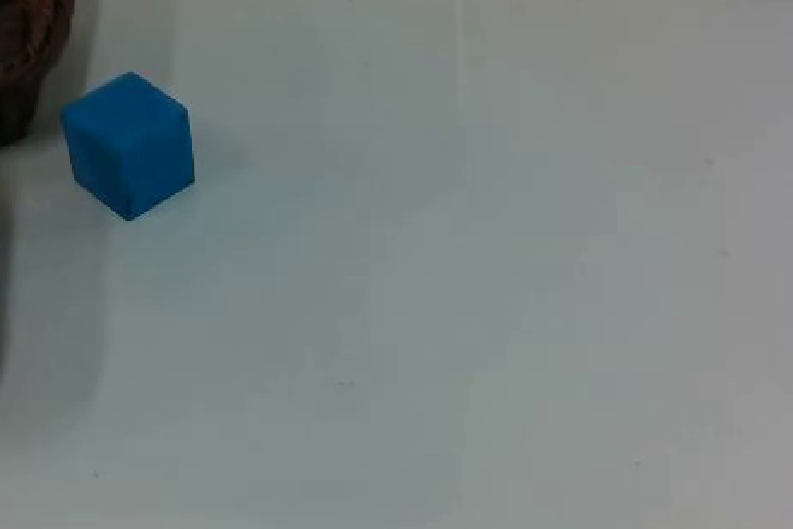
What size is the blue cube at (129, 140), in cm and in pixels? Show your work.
Real size ≈ 6.7 cm
Opposite edges: (99, 87), (162, 199)
Size in pixels = √((162 - 99)² + (199 - 87)²) = 129 px
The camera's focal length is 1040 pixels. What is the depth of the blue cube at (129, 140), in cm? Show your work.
Distance from the camera = focal length · real size / size in pixels = 1040 · 6.7 / 129 = 54.0 cm
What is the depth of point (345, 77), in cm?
65.3
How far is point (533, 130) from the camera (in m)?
0.62
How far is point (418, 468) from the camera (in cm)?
46.4
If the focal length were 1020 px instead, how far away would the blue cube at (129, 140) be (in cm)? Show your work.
Distance from the camera = focal length · real size / size in pixels = 1020 · 6.7 / 129 = 53.0 cm
